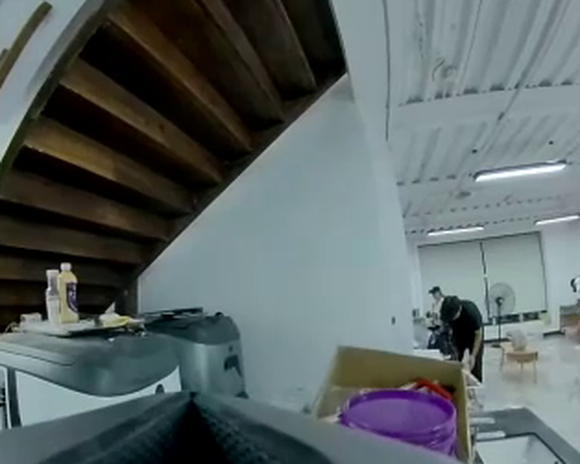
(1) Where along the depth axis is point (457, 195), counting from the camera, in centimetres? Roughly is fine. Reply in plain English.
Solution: In this image, the depth of point (457, 195) is roughly 460 cm.
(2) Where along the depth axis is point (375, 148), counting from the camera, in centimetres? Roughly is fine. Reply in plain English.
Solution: In this image, the depth of point (375, 148) is roughly 196 cm.
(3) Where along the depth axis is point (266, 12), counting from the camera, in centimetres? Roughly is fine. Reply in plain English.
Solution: In this image, the depth of point (266, 12) is roughly 115 cm.
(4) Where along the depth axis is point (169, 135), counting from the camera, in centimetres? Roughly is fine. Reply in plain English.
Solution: In this image, the depth of point (169, 135) is roughly 128 cm.
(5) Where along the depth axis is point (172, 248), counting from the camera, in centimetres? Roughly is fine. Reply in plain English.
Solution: In this image, the depth of point (172, 248) is roughly 187 cm.
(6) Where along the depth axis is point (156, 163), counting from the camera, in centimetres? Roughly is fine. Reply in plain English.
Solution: In this image, the depth of point (156, 163) is roughly 143 cm.
